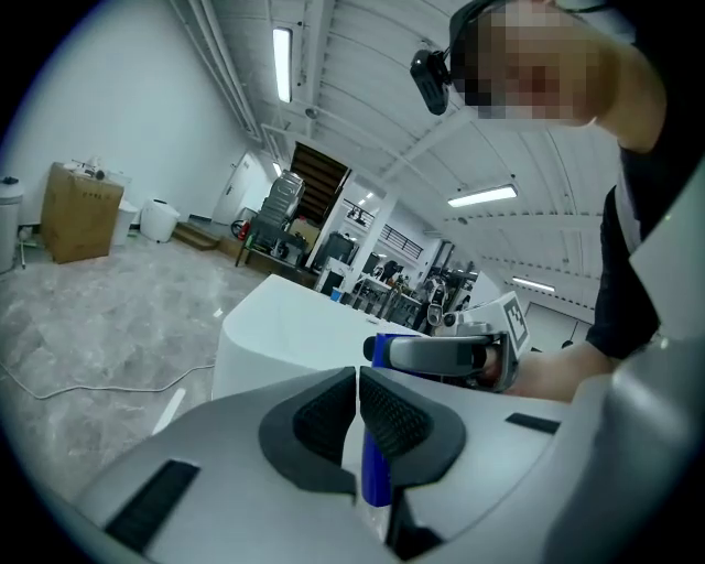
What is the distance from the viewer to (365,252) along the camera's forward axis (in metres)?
3.378

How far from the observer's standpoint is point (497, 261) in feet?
12.711

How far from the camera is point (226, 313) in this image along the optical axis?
1.222 meters

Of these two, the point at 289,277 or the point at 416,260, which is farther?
the point at 416,260

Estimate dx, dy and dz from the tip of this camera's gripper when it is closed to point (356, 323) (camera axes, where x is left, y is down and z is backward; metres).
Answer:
(0.004, 0.170, -0.816)

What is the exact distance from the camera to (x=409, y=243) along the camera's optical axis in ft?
18.447

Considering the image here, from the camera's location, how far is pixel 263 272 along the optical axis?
2919 millimetres

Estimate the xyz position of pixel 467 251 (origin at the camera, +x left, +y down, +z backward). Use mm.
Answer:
(-3131, -908, -4106)

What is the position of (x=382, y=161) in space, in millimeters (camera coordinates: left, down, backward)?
(-520, -2365, -2753)

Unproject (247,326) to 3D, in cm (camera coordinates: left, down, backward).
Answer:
(29.4, 11.6, -39.7)

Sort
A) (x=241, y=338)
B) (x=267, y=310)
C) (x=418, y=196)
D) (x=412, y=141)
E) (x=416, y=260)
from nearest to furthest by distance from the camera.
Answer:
(x=241, y=338) → (x=267, y=310) → (x=412, y=141) → (x=418, y=196) → (x=416, y=260)

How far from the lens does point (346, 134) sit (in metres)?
2.388

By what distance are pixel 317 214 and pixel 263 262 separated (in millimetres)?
2153

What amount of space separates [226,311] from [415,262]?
571.9cm

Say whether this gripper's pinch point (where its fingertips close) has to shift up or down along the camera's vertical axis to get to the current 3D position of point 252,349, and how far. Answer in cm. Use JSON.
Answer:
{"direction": "down", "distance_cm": 9.7}

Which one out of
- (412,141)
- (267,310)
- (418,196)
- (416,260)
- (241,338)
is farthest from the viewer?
(416,260)

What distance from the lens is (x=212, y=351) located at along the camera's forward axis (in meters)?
0.791

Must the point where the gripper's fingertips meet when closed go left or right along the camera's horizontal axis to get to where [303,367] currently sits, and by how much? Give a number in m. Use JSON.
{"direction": "left", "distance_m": 0.136}

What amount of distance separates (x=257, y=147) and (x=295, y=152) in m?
1.570

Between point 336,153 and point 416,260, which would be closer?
point 336,153

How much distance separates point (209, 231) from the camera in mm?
2667

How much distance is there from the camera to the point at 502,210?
2.193 metres

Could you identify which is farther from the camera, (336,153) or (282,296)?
(336,153)

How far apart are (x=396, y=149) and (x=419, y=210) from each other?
155.9 centimetres

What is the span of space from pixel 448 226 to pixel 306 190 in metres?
3.755

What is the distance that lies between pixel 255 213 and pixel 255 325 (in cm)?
545.5

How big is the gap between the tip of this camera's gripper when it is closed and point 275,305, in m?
0.609
